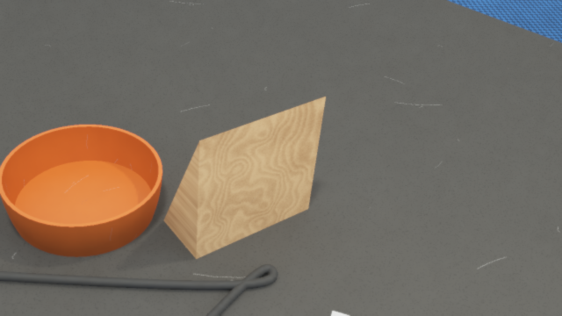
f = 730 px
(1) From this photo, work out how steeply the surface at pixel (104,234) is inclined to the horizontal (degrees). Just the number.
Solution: 83
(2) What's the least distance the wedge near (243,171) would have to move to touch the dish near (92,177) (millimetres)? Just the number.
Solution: 8
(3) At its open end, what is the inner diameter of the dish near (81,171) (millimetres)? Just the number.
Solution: 106
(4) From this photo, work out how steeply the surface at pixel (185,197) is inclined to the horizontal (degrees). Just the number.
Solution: 90
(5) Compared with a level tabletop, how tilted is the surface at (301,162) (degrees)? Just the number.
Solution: 90
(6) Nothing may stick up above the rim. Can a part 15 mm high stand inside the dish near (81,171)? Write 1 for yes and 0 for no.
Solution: 1
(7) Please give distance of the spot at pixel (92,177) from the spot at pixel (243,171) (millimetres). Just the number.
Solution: 137
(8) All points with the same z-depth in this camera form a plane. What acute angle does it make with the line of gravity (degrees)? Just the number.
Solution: 38
